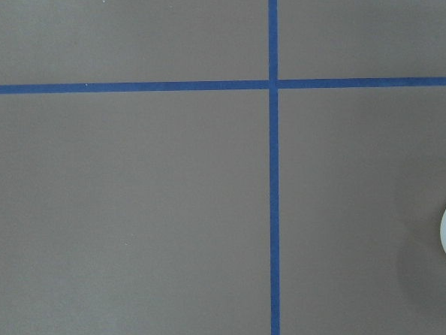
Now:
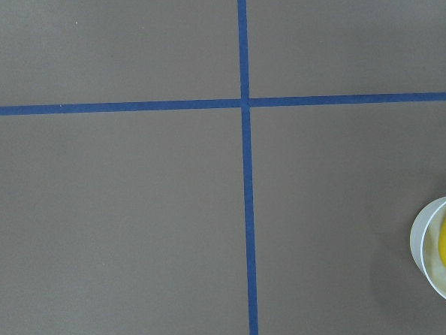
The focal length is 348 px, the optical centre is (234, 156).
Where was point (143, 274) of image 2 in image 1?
[167, 256]
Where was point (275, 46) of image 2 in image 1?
[305, 27]
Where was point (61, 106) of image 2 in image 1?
[87, 85]
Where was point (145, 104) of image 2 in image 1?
[171, 84]
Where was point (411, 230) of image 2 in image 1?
[442, 218]
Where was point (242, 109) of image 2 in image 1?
[269, 90]
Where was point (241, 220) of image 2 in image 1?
[266, 204]
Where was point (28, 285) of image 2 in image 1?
[52, 264]
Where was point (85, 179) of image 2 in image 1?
[111, 159]
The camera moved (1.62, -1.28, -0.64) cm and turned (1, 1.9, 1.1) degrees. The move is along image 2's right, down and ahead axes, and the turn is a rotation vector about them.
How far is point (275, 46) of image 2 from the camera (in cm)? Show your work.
In image 1: (305, 27)
Lens distortion: small
With the camera's turn undone = (305, 27) rotated by (-1, -1.9, -1.1) degrees = (290, 33)
Parallax in x = 290 − 275 = 15 px
Pixels from centre = 290 − 234 = 56 px
Depth = (focal length × move right − pixels from centre × move ahead) ÷ parallax = (348 × 1.62 − 56 × (-0.64)) ÷ 15 = (563.76 − (-35.84)) ÷ 15 = 599.6 ÷ 15 = 40.0 cm
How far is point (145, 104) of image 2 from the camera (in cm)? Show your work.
In image 1: (171, 84)
Lens distortion: small
With the camera's turn undone = (171, 84) rotated by (-1, -1.9, -1.1) degrees = (158, 91)
Parallax in x = 158 − 145 = 13 px
Pixels from centre = 158 − 234 = -76 px
Depth = (focal length × move right − pixels from centre × move ahead) ÷ parallax = (348 × 1.62 − (-76) × (-0.64)) ÷ 13 = (563.76 − 48.64) ÷ 13 = 515.12 ÷ 13 = 39.6 cm
